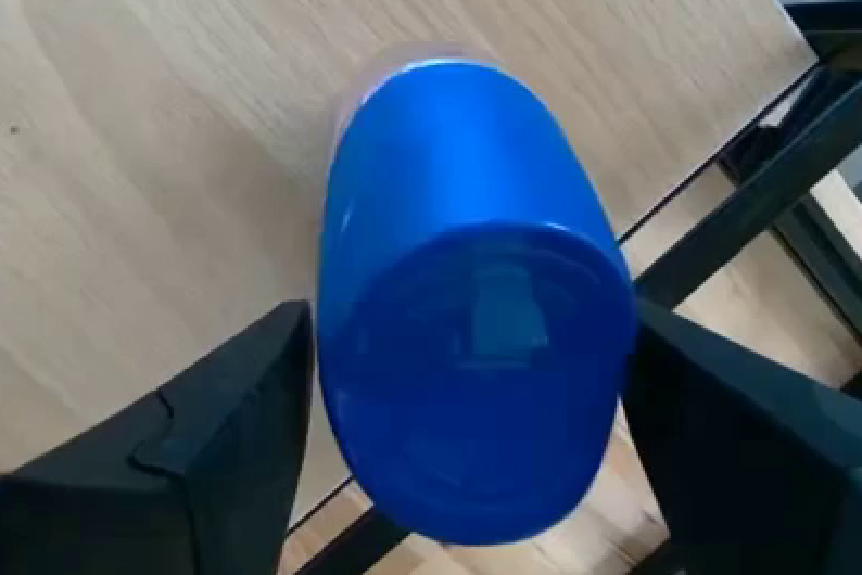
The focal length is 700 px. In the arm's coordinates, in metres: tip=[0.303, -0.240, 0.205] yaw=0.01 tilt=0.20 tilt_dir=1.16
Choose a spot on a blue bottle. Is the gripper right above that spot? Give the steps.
Blue bottle: at (472, 326)
Where the gripper would land: (473, 327)
Gap right in the picture ≈ -0.005 m
Gap up in the picture ≈ 0.009 m
Picture right, in the arm's axes = (cos(yaw), sin(yaw)) = (cos(0.01), sin(0.01)) = (1.000, 0.010)
Picture up, in the arm's axes = (-sin(yaw), cos(yaw)) = (-0.010, 1.000)
Move = gap right * picture right + gap up * picture up = -0.005 * (1.000, 0.010) + 0.009 * (-0.010, 1.000) = (-0.005, 0.009) m
Target = tip + move = (0.303, -0.240) + (-0.005, 0.009) = (0.298, -0.231) m
Distance to move = sqrt((-0.005)^2 + 0.009^2) = 0.010 m
Lined up (within 0.02 m)? 0.010 < 0.02, so yes
